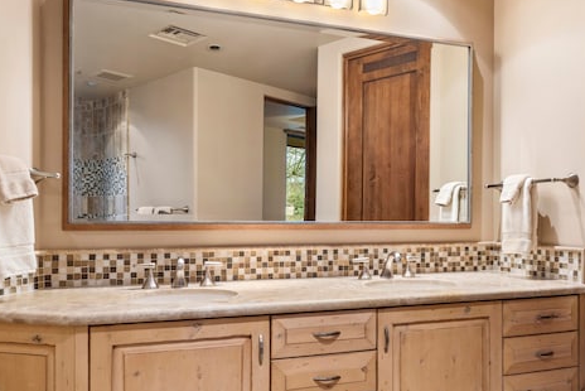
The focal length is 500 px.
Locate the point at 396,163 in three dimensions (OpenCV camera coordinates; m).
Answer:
(0.52, -0.16, 2.44)

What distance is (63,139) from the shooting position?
207 cm

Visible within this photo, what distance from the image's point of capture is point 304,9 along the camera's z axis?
238 cm

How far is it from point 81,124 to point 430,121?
1.61 m

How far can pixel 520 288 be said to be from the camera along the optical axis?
6.31 feet

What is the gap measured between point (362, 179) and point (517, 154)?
0.80 meters

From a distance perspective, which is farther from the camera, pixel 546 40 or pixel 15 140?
pixel 546 40

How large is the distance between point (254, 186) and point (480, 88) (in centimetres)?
134

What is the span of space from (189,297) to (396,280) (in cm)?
94

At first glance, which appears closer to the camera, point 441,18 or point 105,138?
point 105,138

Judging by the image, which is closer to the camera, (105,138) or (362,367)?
(362,367)

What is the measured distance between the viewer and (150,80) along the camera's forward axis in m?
2.15

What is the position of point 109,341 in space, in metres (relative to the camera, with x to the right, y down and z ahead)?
(-0.55, 0.44, 1.51)

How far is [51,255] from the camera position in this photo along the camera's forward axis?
6.57 ft

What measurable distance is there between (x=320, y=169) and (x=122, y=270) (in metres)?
0.97

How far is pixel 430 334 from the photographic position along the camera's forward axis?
70.3 inches

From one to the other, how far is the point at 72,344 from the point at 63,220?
0.71 meters

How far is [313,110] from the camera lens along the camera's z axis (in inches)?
92.3

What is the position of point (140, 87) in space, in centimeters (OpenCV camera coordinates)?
(-62, -44, 213)

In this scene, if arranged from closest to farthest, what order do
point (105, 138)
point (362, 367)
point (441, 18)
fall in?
point (362, 367), point (105, 138), point (441, 18)

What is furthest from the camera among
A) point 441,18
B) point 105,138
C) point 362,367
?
point 441,18

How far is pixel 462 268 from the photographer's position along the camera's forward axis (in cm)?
250

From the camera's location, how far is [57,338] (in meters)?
1.50
